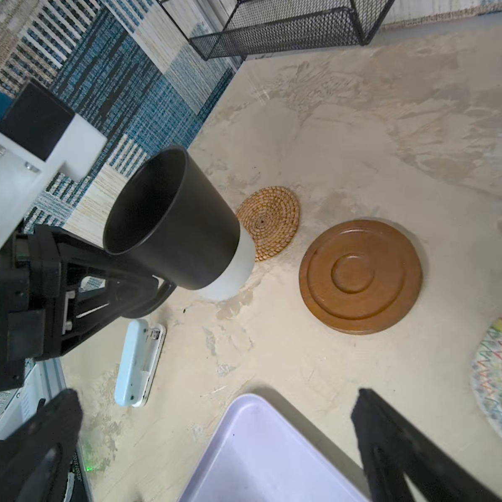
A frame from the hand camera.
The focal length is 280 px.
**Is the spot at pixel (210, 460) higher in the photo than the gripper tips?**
No.

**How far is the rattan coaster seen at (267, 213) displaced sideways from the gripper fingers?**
About 2.9 inches to the right.

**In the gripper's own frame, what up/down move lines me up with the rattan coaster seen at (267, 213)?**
You'd move 1.9 inches down.

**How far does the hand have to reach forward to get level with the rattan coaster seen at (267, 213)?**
11.8 inches from the fingertips.

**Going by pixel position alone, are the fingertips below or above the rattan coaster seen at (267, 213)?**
The fingertips appear below the rattan coaster seen at (267, 213) in the picture.

